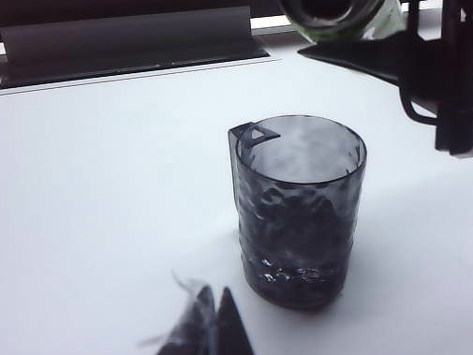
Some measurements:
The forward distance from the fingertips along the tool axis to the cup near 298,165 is 7.3 in.
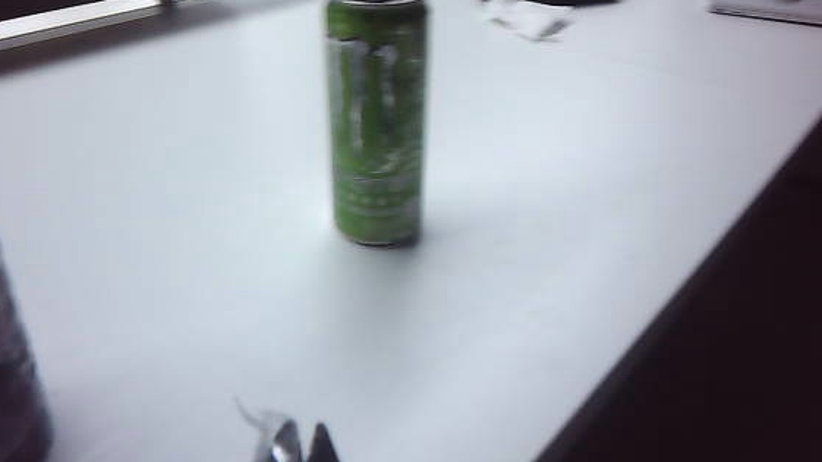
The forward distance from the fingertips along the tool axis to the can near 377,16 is 10.4 in.
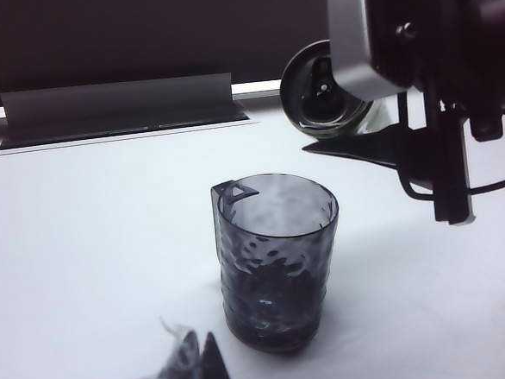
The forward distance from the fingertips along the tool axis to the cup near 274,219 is 7.3 in.
